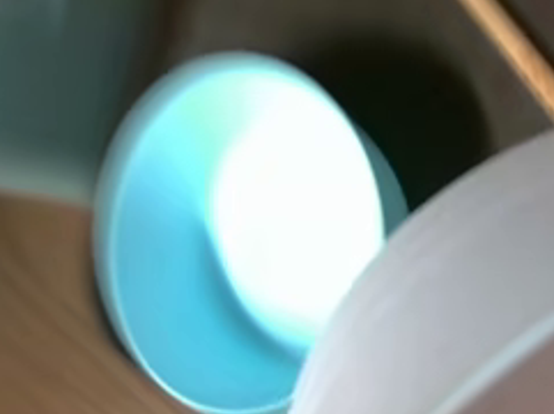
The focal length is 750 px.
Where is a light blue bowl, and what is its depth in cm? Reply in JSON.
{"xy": [198, 346], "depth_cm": 29.0}
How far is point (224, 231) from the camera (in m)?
0.309
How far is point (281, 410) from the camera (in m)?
0.241
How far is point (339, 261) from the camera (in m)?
0.278
